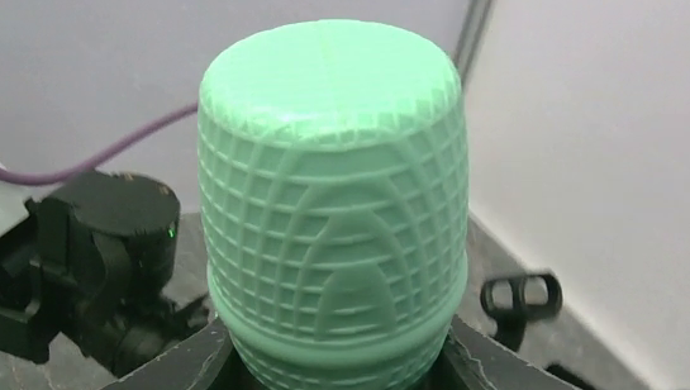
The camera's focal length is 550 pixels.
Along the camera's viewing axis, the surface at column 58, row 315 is 32 centimetres out.
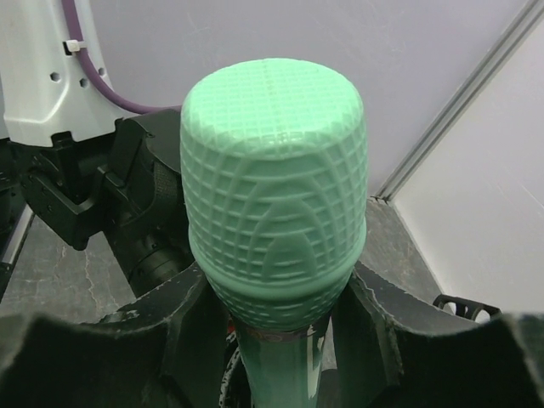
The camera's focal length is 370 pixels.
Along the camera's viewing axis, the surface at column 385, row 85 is 74 centimetres out.
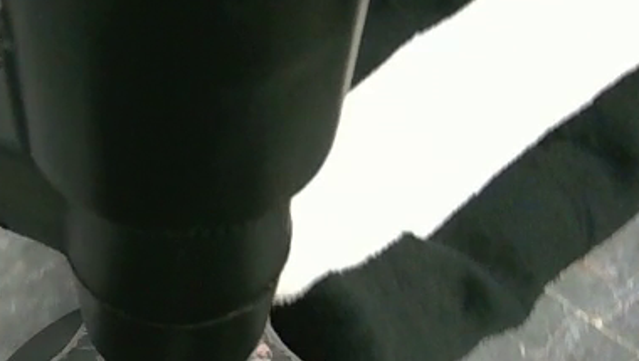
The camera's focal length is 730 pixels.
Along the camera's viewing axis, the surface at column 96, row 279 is 8 centimetres out.
